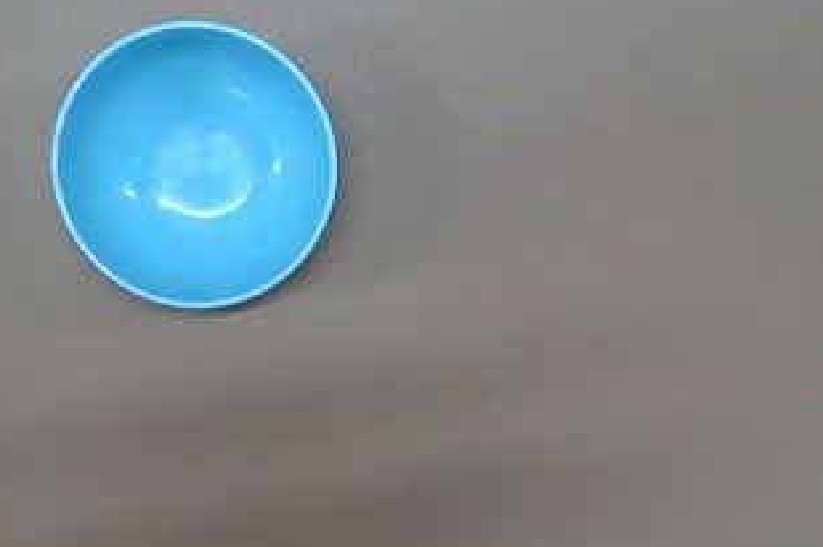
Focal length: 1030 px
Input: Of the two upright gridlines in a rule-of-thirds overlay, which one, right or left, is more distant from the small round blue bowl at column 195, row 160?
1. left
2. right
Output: 2
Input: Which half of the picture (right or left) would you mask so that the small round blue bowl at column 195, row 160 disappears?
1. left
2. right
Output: 1
